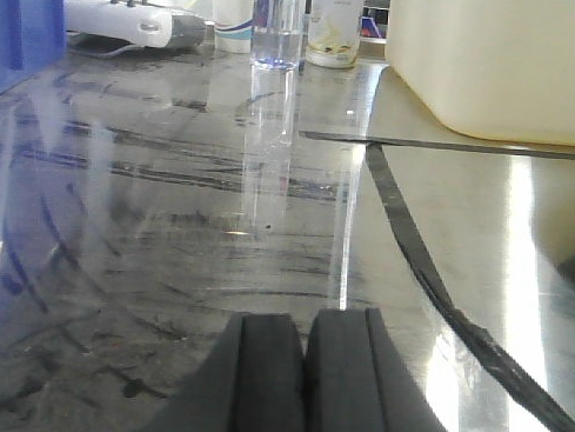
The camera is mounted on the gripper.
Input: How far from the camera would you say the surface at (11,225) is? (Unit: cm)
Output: around 29.6 cm
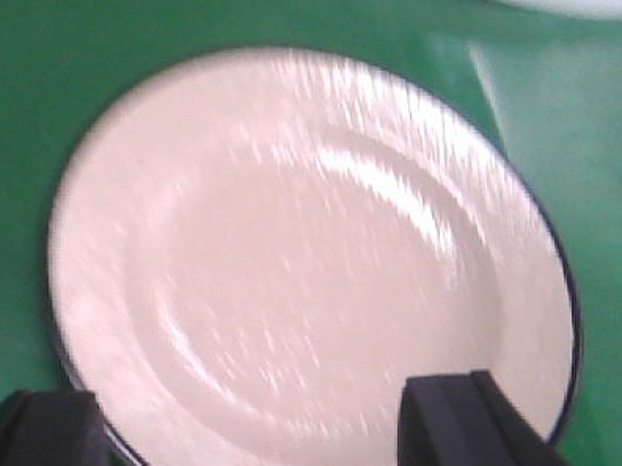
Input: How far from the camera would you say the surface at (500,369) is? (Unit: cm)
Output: around 33.0 cm
